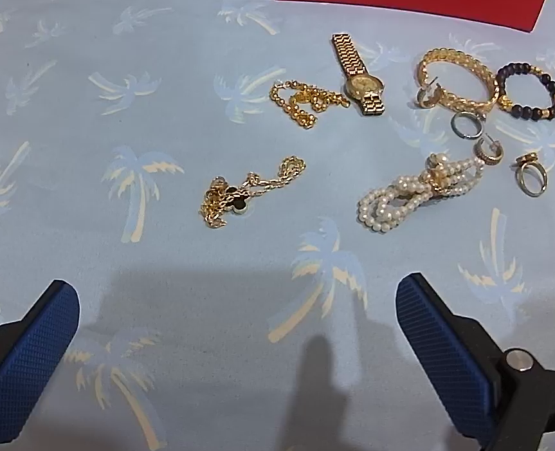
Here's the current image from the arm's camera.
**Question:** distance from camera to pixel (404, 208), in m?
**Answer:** 0.174

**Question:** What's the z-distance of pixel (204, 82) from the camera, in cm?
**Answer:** 22.6

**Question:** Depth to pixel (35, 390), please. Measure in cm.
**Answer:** 7.8

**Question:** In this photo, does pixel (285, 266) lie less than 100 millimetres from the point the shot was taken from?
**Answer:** No.

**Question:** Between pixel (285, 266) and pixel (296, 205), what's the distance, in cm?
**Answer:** 3.1

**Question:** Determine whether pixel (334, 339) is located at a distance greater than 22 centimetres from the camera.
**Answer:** No.

